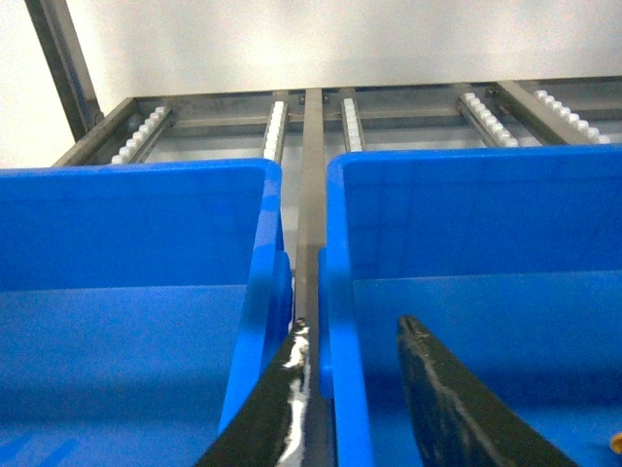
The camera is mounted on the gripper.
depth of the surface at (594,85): 954 mm
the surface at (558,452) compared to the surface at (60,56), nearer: the surface at (558,452)
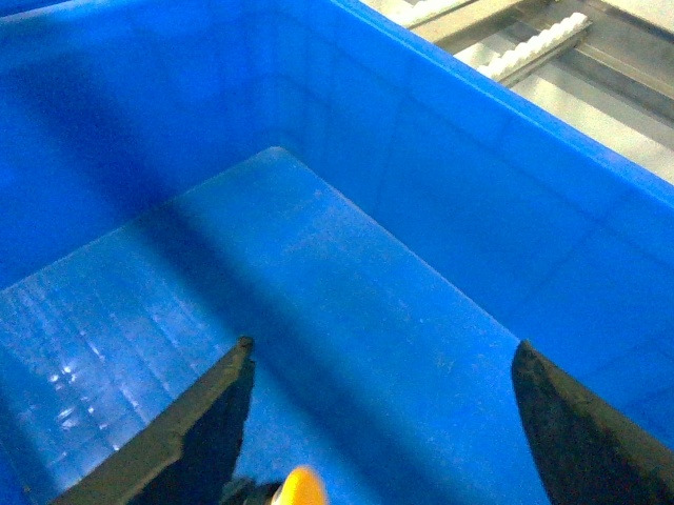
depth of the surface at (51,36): 229 mm
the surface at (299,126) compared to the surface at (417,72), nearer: the surface at (417,72)
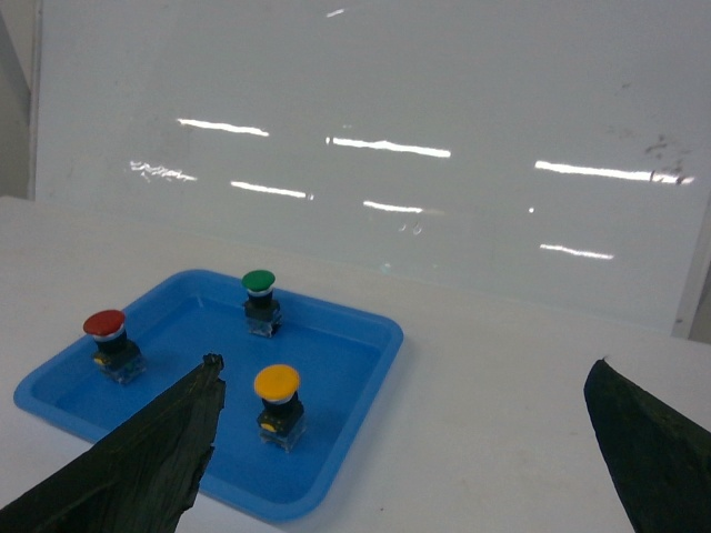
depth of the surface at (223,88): 728 mm
